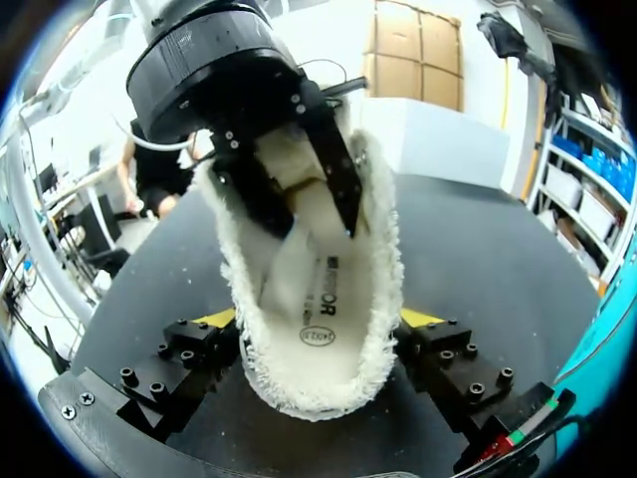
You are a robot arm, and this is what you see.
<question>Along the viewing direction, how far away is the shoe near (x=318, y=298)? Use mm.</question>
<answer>115 mm</answer>
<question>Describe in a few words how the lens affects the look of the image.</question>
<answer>Fisheye distortion with dark corners</answer>
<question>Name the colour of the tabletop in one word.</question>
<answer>Black</answer>
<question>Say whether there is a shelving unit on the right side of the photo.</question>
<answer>Yes, there is a shelving unit on the right side.</answer>
